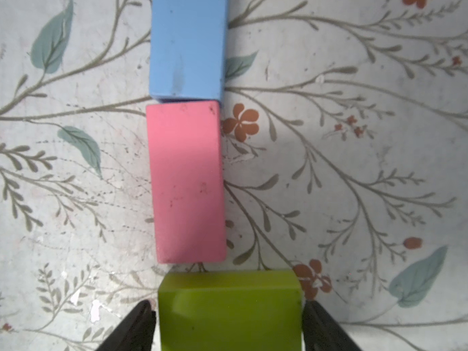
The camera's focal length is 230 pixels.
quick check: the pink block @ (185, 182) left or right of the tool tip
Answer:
left
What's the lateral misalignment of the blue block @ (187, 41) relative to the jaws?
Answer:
left 1.7 centimetres
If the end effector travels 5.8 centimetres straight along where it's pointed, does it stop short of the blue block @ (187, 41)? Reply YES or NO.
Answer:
NO
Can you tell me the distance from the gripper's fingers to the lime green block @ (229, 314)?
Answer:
about 0.2 centimetres
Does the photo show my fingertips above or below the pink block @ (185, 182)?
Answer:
below
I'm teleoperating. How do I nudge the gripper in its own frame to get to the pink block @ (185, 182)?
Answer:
left 1.9 centimetres, up 4.8 centimetres and forward 1.9 centimetres
